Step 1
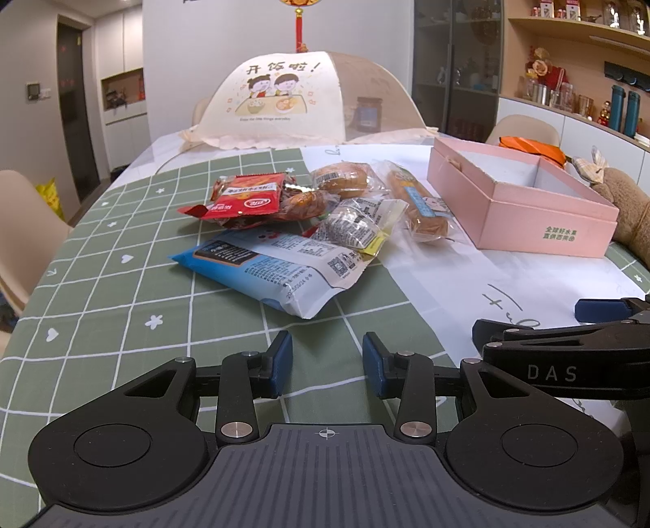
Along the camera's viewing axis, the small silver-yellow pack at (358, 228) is 24.7 centimeters out.
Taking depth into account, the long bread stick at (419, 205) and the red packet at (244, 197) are 15.6 centimeters apart.
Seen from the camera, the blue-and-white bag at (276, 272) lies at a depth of 19.3 centimeters.
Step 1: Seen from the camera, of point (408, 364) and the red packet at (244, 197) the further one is the red packet at (244, 197).
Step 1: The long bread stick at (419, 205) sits 26.0 centimeters from the camera.
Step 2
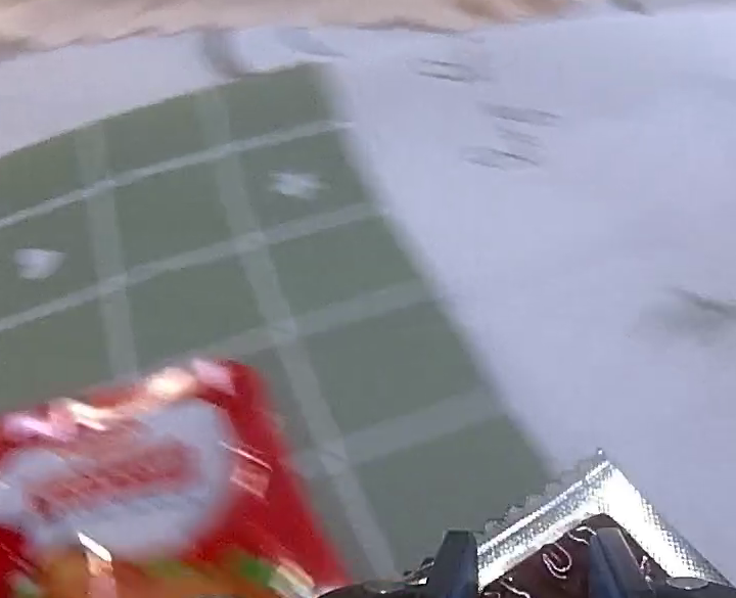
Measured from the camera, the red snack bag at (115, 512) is 16.4 centimeters away.
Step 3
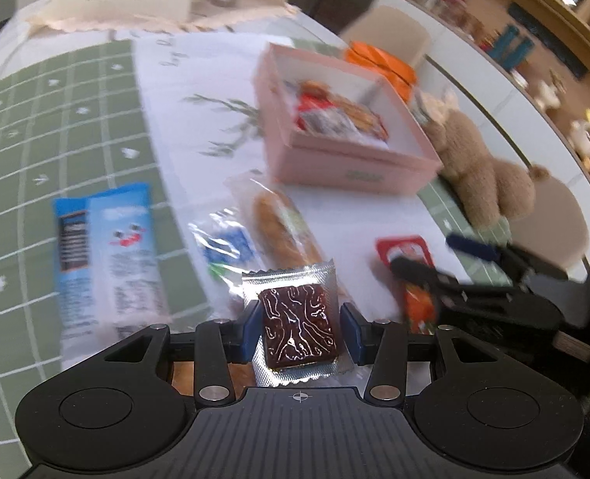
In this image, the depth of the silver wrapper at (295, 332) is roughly 14.5 centimeters.
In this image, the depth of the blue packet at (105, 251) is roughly 17.9 centimeters.
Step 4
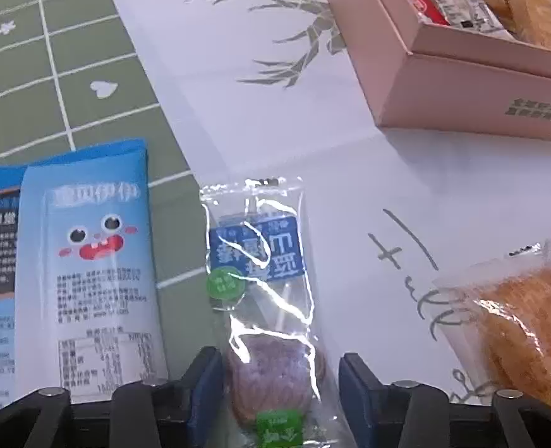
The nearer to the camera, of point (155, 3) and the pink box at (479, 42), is the pink box at (479, 42).
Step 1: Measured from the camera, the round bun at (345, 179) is 31.5 centimeters away.
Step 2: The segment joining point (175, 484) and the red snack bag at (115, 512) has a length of 1.6 centimeters.
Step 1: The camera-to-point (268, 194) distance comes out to 26.1 centimeters.
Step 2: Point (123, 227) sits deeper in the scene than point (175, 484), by 9.6 centimeters.
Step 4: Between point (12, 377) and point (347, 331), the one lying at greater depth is point (347, 331).
